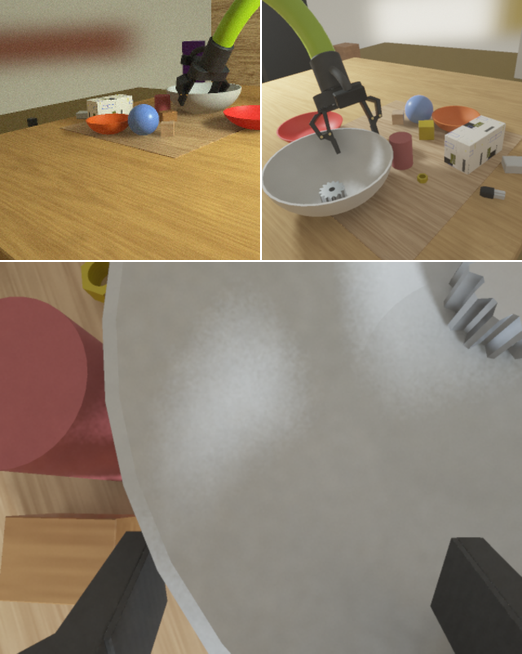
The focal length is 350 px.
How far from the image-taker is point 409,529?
11.2 centimetres

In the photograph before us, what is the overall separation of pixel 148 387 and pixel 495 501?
0.360ft

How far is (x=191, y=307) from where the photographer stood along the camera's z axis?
0.307ft

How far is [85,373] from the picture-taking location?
0.077 m

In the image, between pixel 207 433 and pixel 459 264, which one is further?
pixel 459 264

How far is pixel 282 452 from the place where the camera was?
0.110 meters

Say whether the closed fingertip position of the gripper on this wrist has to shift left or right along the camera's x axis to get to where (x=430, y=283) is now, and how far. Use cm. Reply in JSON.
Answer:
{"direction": "right", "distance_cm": 4.9}

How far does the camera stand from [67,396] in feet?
0.252

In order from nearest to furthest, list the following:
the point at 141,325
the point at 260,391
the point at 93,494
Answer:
the point at 141,325 < the point at 260,391 < the point at 93,494

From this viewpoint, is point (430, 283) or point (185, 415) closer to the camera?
point (185, 415)

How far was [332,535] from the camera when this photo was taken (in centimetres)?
10.5

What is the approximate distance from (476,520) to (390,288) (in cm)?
8.4

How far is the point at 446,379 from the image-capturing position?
0.387ft

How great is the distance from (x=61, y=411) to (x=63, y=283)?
0.101 m

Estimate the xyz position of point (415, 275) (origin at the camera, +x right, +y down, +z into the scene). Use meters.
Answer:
(0.054, -0.064, 0.122)

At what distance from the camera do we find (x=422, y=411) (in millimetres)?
118

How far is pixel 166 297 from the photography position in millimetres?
86

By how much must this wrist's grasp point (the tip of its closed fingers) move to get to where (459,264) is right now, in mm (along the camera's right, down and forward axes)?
(59, -95, 34)

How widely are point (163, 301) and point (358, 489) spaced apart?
3.15 inches

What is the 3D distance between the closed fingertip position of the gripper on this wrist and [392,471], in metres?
0.051

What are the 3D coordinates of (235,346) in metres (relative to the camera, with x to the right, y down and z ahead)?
(-0.008, -0.034, 0.106)

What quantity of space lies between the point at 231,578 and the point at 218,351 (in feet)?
0.205

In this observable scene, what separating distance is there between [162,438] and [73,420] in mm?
19

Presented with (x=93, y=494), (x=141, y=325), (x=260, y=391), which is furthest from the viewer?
(x=93, y=494)

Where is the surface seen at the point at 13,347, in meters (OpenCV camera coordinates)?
(-0.057, -0.025, 0.080)
